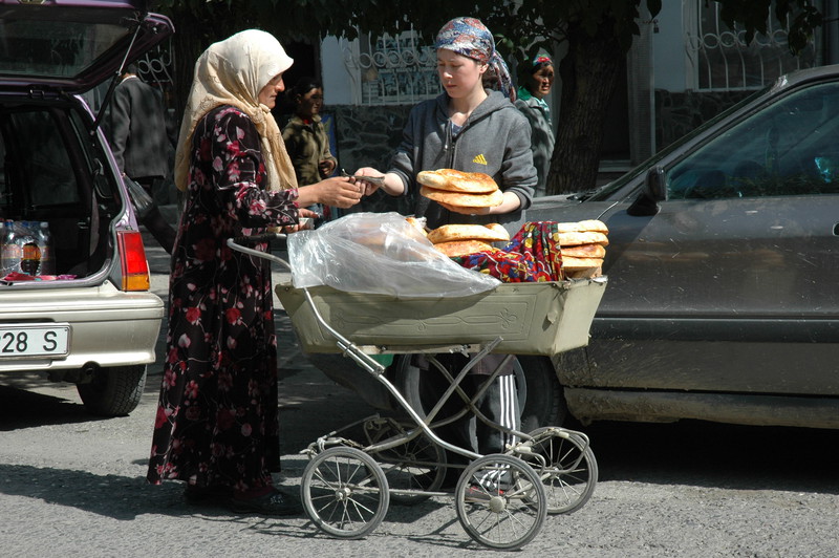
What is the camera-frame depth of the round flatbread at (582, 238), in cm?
789.4
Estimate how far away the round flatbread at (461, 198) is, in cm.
806.4
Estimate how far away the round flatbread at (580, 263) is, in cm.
788.7
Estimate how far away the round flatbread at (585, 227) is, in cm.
796.4
